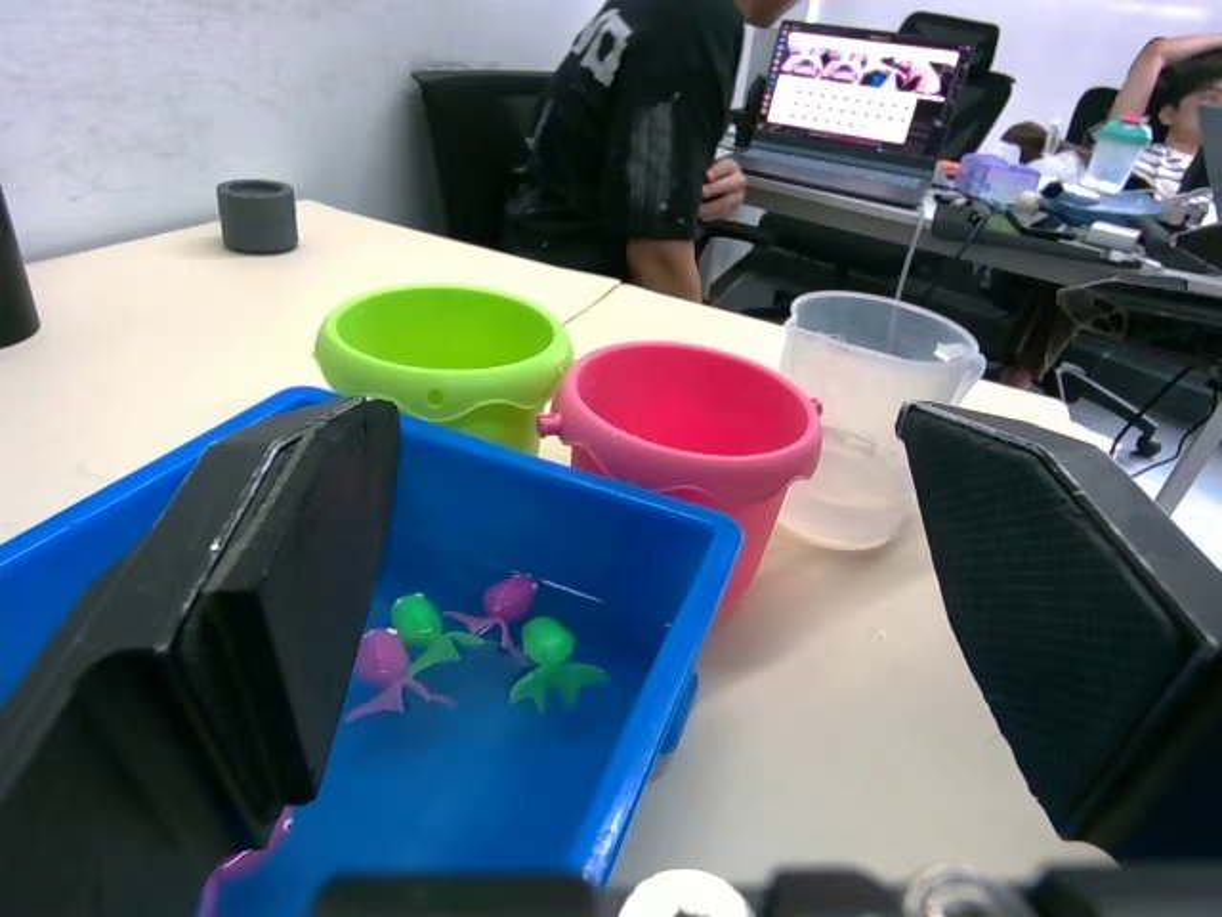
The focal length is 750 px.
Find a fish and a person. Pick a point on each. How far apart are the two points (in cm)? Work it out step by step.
Fish: pixel (510, 598), depth: about 30.4 cm
Person: pixel (629, 134), depth: about 93.9 cm
Difference in the image plane: about 46.3 cm
Depth difference = 93.9 - 30.4 = 63.5 cm
Distance = sqrt(difference in the image plane^2 + depth difference^2) = sqrt(46.3^2 + 63.5^2) = 78.6 cm
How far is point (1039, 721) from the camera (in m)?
0.071
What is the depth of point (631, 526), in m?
0.288
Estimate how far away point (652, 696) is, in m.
0.208
